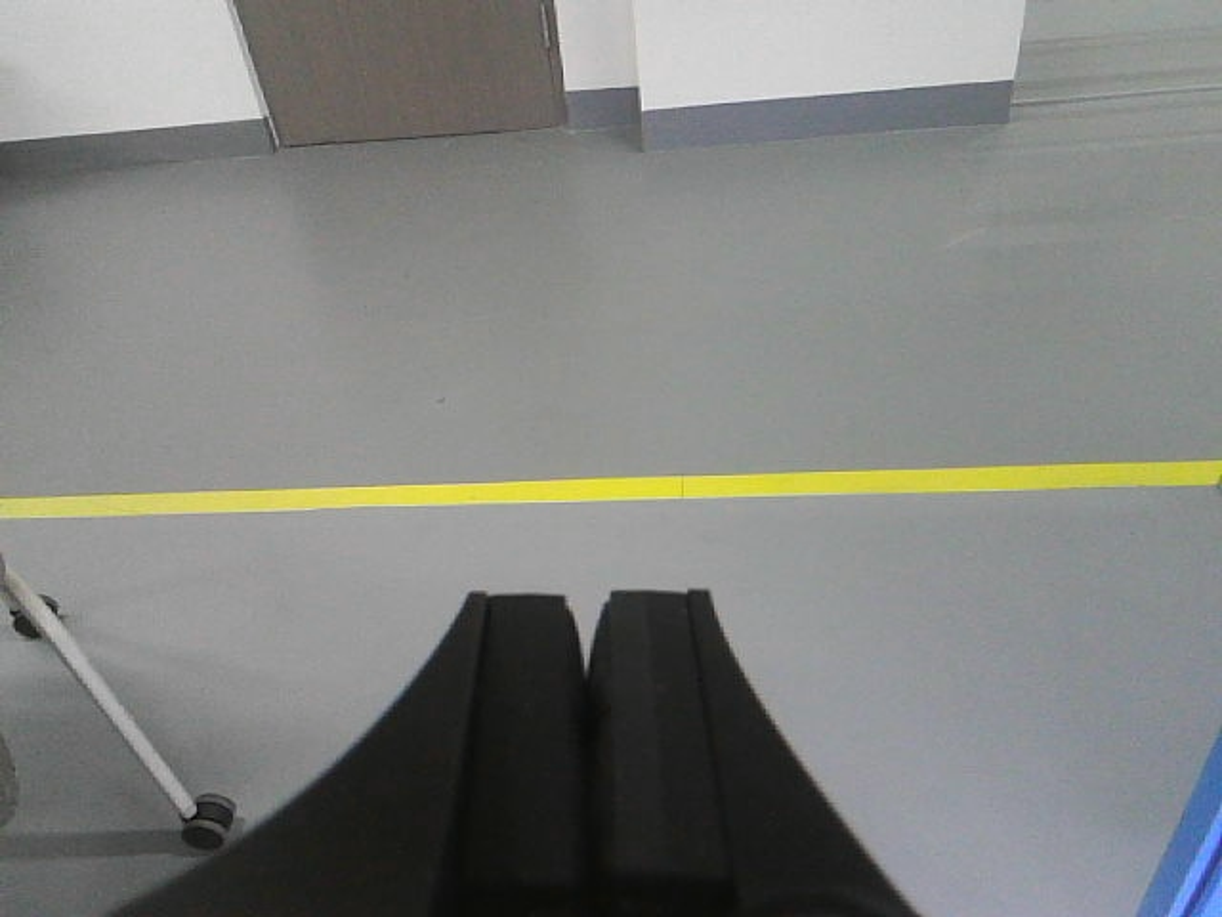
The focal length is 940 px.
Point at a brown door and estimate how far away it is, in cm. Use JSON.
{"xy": [403, 67], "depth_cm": 285.3}
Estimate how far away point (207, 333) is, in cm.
212.2
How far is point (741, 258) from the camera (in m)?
2.090
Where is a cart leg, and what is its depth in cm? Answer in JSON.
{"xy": [107, 707], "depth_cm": 99.8}
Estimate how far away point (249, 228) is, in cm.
256.9
